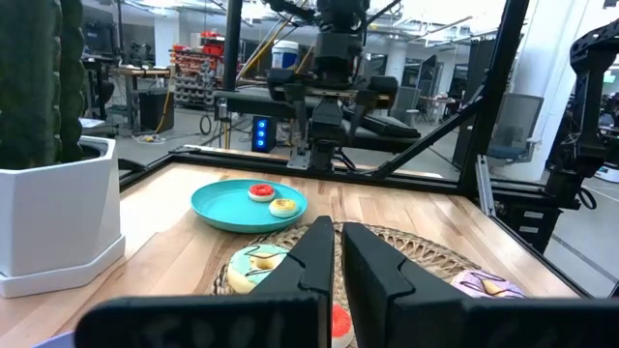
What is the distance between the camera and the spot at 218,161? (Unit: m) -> 0.626
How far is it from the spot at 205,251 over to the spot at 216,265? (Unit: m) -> 0.028
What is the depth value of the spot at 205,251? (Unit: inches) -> 13.5
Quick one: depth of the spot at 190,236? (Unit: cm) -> 36.6
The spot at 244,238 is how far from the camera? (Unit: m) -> 0.378
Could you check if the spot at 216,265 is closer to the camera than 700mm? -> yes
